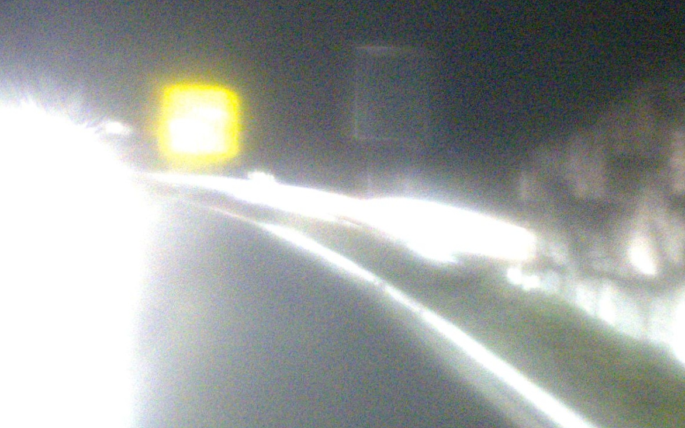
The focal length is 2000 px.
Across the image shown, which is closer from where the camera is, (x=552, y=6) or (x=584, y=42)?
(x=584, y=42)

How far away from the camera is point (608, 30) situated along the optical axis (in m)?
35.8

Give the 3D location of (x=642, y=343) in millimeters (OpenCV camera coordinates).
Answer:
(2126, 906, 14266)

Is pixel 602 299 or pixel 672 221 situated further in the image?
pixel 602 299

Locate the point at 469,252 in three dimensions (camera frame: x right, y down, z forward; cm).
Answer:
(179, 54, 2824)

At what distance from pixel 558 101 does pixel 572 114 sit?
38 cm

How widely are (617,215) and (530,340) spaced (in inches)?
50.1

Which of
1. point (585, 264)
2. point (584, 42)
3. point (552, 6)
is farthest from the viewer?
point (552, 6)

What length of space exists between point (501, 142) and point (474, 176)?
1571 millimetres

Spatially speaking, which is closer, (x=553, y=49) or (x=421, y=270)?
(x=421, y=270)

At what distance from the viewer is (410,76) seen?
35.2m

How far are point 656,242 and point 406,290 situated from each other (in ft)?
27.0

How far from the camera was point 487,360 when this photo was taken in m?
15.2

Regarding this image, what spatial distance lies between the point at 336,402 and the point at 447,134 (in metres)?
22.9

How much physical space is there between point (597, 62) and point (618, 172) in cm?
1728

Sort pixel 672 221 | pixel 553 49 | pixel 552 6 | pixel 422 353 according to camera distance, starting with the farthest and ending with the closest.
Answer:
pixel 552 6 > pixel 553 49 > pixel 422 353 > pixel 672 221

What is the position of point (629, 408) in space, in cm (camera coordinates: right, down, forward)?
(162, 109, 1135)

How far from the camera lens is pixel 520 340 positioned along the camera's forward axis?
15.5m

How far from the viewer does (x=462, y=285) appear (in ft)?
74.8

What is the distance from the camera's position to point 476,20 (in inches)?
1710

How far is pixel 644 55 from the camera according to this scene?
31936 mm

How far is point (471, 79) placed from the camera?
4272 cm

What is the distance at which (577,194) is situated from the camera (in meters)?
17.7
